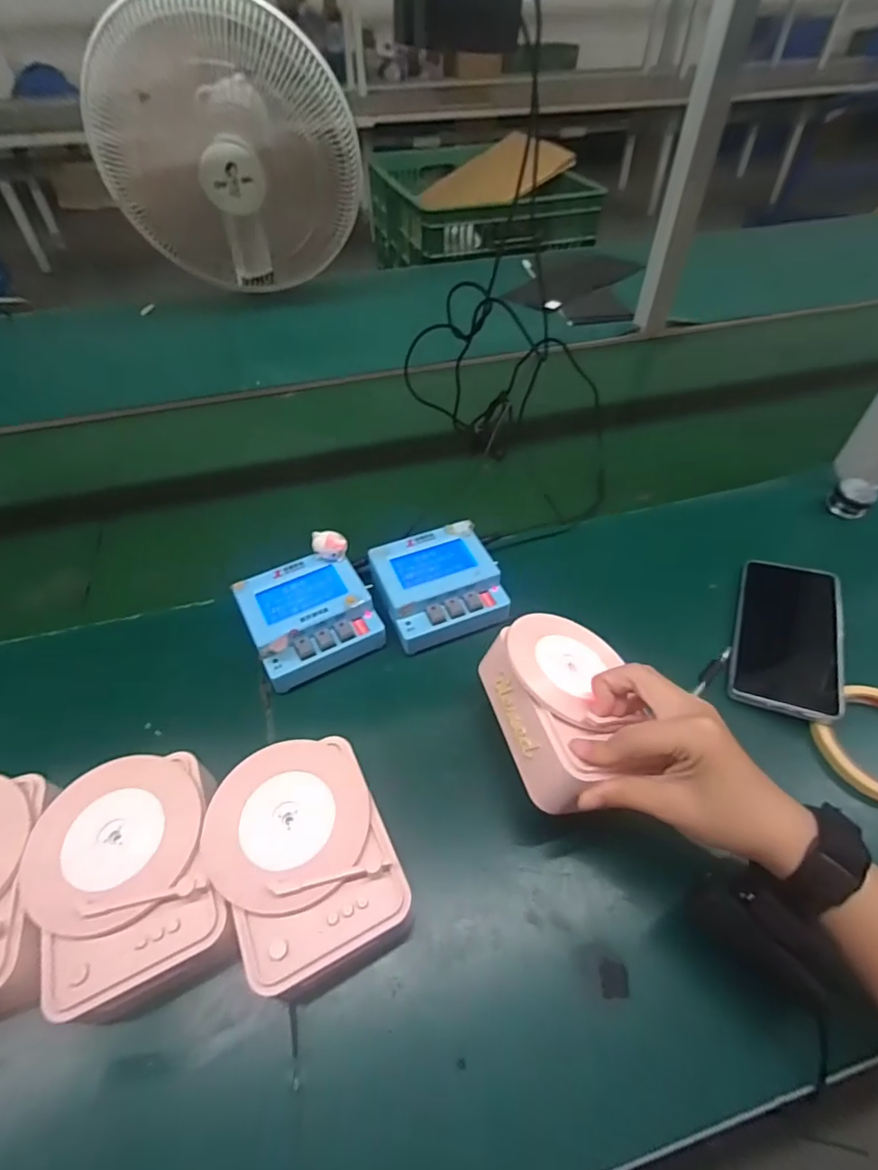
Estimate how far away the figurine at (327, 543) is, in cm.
47.1
